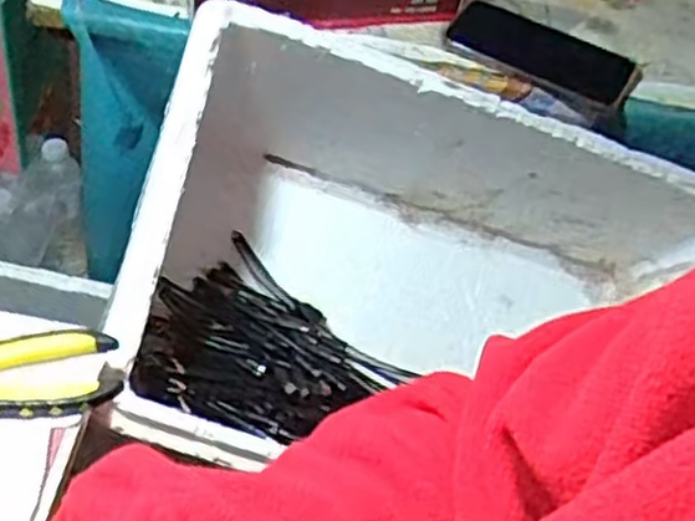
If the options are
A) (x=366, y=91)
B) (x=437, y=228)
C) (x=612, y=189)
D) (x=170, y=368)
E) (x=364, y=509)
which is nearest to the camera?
(x=364, y=509)

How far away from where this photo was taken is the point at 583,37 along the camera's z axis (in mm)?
825

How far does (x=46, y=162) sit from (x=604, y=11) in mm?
673

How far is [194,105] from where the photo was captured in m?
0.638

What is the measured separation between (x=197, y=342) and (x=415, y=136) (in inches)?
10.40

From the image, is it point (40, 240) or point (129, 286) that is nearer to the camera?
point (129, 286)

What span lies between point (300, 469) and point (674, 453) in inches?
5.24

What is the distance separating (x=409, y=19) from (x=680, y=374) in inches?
23.90

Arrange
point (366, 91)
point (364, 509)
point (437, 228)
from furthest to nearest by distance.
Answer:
point (437, 228) → point (366, 91) → point (364, 509)

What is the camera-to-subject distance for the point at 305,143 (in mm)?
825

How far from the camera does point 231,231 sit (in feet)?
2.691

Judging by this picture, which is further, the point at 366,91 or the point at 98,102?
the point at 98,102

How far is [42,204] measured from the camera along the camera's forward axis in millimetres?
1092

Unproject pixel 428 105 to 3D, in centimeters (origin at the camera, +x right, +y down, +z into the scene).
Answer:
(6.5, -12.8, 73.0)

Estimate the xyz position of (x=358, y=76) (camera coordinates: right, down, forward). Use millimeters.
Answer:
(8, -149, 710)

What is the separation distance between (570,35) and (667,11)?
149 mm

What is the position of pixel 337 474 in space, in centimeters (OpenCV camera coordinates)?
(-0.4, 8.1, 33.4)

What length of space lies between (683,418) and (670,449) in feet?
0.064

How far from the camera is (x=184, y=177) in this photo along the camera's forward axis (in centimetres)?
61.1

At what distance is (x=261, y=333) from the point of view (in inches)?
27.71

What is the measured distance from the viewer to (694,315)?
258 millimetres

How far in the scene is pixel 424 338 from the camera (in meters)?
0.883

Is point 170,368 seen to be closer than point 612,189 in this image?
Yes
